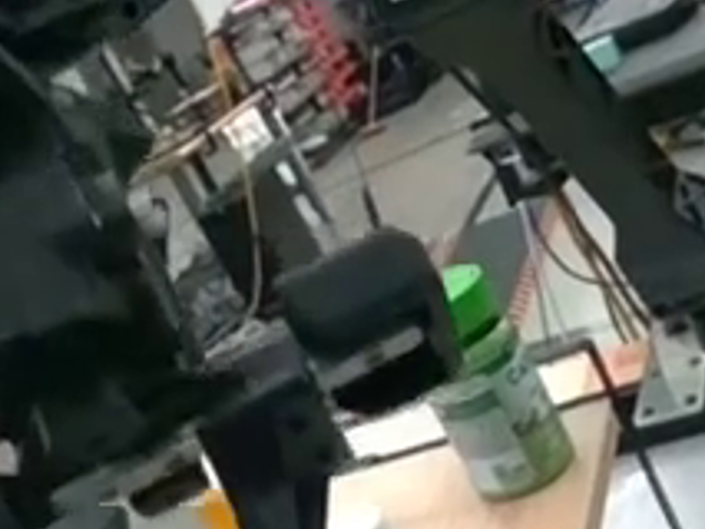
Prompt: Estimate the distance between the camera and the spot at x=494, y=490. (Unit: cm) Format: JSON
Response: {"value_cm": 46.3}

Prompt: what depth is the spot at x=465, y=54 at
(Unit: cm) Format: JSON
Response: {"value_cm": 55.1}

Prompt: How far away from the viewer does the spot at x=107, y=269 sit? (Unit: cm) Format: JSON
Response: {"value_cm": 25.2}

Prompt: Give me the range from the camera to the spot at x=587, y=461. (Unit: cm) Format: JSON
Response: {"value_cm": 46.2}

Prompt: Give me the depth of the spot at x=584, y=77. (Unit: cm) Format: JSON
Response: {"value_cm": 56.6}

Prompt: What distance separates the spot at x=395, y=282 from the camera? (Unit: cm) Format: JSON
Response: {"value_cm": 26.5}

